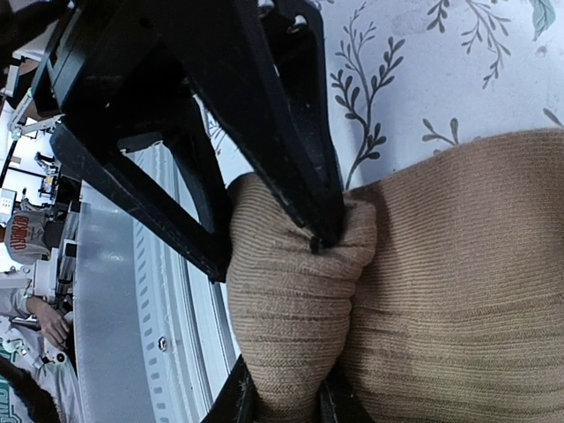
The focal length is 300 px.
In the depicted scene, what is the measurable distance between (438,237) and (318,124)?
0.048m

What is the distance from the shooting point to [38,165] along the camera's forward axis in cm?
229.2

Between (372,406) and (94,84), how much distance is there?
5.04 inches

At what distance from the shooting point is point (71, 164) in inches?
3.23

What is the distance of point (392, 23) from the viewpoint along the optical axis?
0.105 meters

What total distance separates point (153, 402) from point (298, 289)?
0.187 m

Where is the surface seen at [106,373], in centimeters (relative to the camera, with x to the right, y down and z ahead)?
(-20.6, 19.1, 27.2)

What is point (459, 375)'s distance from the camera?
0.204 feet

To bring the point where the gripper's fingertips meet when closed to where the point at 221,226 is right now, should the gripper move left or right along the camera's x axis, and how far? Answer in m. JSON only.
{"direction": "left", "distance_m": 0.023}

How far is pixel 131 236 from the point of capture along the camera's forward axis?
255 millimetres

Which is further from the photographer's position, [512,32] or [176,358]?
[176,358]

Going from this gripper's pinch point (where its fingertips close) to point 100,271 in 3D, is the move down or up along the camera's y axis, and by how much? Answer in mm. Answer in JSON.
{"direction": "down", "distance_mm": 28}

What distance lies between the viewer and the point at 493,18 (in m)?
0.074

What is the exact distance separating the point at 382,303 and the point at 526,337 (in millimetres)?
43

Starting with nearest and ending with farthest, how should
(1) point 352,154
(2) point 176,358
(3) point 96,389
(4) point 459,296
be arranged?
1. (4) point 459,296
2. (1) point 352,154
3. (2) point 176,358
4. (3) point 96,389

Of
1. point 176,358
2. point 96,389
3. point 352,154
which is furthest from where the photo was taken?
point 96,389

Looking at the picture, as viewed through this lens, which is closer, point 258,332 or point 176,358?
point 258,332

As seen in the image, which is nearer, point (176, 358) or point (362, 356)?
point (362, 356)

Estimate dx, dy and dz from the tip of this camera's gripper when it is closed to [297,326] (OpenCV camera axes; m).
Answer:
(0.002, -0.022, -0.018)

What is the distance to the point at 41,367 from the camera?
21.77 inches

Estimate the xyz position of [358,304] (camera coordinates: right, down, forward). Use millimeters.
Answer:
(23, 30, 89)

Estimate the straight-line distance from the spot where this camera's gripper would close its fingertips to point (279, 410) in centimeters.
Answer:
2.6

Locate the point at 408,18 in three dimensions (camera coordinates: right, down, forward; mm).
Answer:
(51, -78, 99)

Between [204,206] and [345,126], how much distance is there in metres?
0.062

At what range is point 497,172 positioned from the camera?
6.6 cm

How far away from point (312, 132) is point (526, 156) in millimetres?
63

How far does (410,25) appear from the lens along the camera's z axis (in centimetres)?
9.8
